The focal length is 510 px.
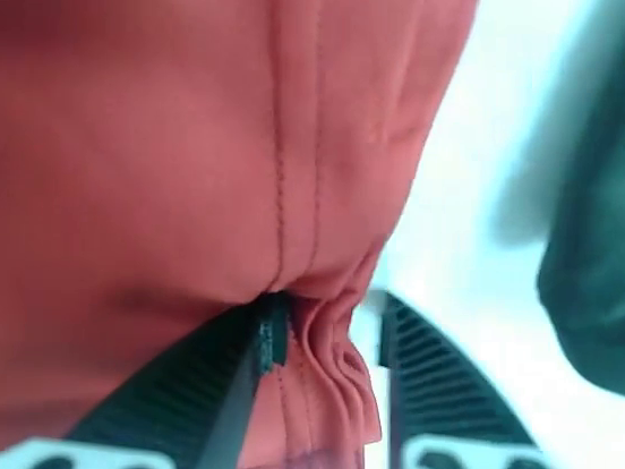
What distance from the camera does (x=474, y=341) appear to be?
131 millimetres

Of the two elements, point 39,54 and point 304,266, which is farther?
point 304,266

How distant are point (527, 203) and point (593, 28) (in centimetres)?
3.4

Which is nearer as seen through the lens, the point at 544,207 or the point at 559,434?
the point at 544,207

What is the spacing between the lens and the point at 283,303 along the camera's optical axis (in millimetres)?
127

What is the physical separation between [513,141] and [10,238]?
101 mm

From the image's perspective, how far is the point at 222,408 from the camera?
92mm

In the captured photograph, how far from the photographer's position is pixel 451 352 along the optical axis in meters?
0.106

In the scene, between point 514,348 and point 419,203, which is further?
point 514,348

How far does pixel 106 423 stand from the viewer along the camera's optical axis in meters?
0.085

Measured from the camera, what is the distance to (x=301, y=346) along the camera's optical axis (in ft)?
0.421

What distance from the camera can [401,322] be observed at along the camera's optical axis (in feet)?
0.376

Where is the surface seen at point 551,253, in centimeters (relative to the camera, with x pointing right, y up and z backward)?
(4.6, -0.4, -9.9)

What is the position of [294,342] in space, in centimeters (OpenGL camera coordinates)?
(-0.4, -2.7, -12.9)

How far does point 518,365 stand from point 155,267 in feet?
0.316

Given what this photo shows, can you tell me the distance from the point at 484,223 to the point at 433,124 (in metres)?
0.027

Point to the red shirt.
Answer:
(162, 131)

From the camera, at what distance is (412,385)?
0.096 metres
